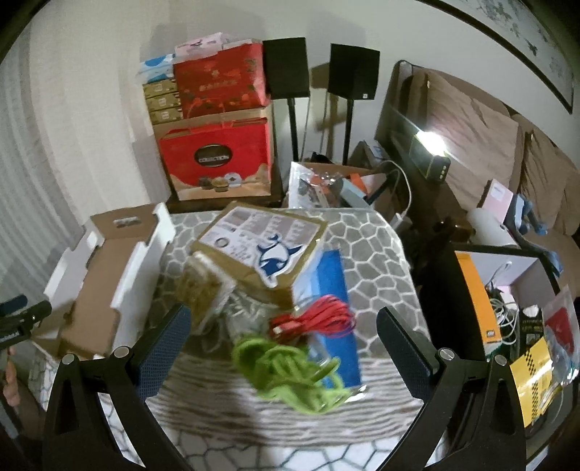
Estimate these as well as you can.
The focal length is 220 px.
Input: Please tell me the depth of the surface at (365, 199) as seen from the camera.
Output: 0.642 meters
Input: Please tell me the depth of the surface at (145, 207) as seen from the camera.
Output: 0.290 meters
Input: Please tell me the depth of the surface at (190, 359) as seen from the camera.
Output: 0.195 meters
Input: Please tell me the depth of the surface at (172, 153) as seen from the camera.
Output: 0.567 meters
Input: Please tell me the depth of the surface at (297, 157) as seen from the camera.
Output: 0.880 meters
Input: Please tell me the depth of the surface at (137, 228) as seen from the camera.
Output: 0.310 meters
